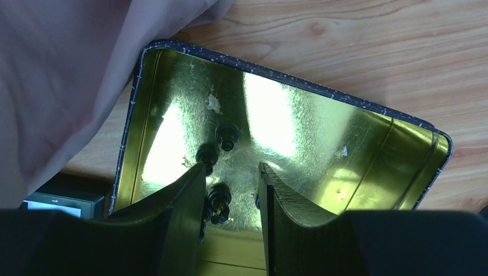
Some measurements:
hand lateral shift for the pink cloth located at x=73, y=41: Left 6.8 centimeters
the gold tin tray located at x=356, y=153 offset from the jaw tips along pointing direction: 2.9 centimeters
the gold tin tray sideways distance from gripper: Right 9.2 centimeters
gripper advance to level with the pink cloth: 2.0 centimeters
